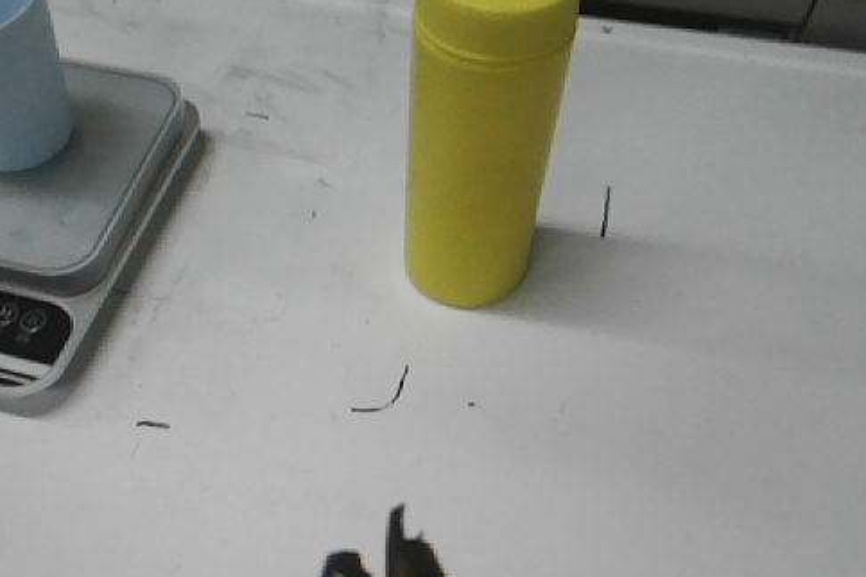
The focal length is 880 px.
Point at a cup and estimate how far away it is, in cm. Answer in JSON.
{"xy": [2, 113], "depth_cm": 40.9}
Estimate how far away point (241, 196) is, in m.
0.49
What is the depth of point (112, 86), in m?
0.48
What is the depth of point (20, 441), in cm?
40.3
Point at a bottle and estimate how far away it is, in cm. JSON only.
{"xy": [497, 27], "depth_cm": 31.2}
